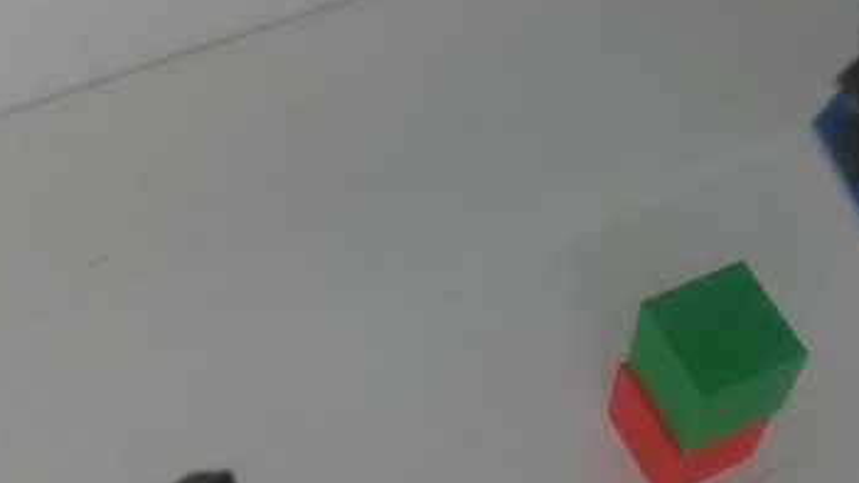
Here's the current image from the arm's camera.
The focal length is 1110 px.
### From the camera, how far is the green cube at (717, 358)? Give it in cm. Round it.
43 cm

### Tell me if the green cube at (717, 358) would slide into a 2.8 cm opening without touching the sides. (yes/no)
no

